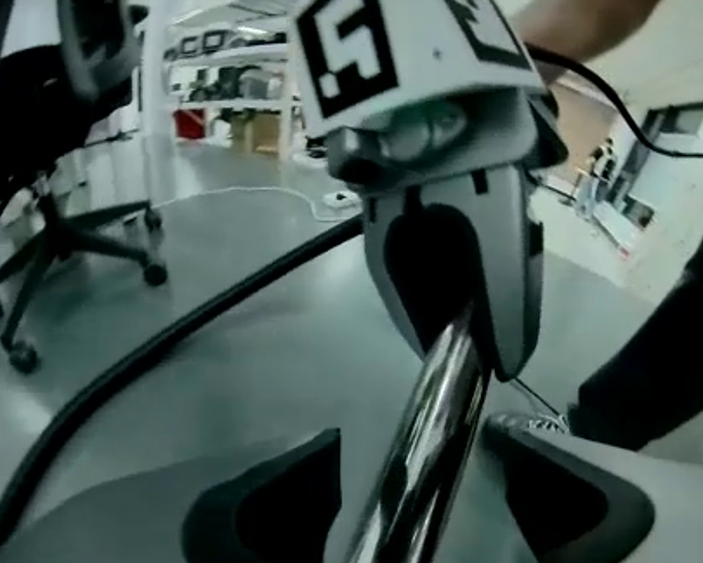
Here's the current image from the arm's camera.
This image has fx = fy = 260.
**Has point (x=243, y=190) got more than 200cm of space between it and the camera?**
No.

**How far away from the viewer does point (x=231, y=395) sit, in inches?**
Roughly 17.3in.

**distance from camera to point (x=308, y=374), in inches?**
Roughly 19.0in.

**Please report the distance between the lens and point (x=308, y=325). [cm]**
Roughly 58.1cm.

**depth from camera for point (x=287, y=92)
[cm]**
Roughly 158.7cm.

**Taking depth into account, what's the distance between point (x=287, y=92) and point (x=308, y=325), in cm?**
Roughly 169.9cm.

